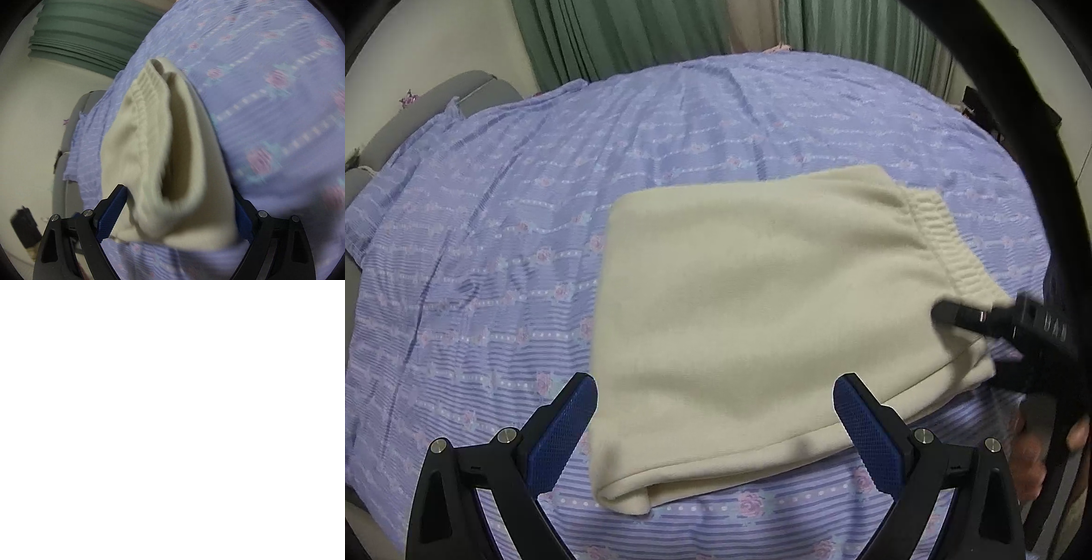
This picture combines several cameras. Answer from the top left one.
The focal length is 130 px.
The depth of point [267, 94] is 0.068 m.
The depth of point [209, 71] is 0.116 m.
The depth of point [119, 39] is 1.326 m.
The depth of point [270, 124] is 0.065 m.
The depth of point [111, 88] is 1.030 m.
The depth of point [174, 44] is 0.195 m.
